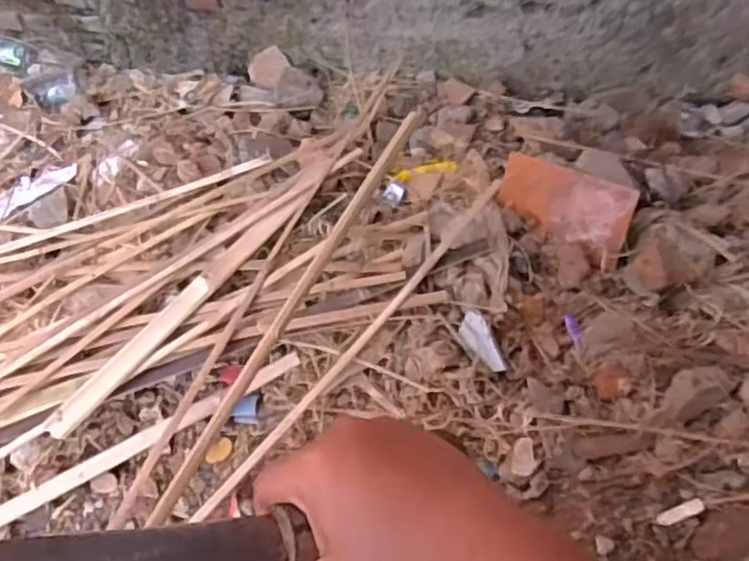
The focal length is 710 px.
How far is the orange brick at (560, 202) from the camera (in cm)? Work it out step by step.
Edges: (499, 189), (628, 229)
True size ≈ 20.8 cm
Size in pixels = √((628 - 499)² + (229 - 189)²) = 135 px
Depth = focal length × true size / size in pixels = 710 × 20.8 / 135 = 109.4 cm
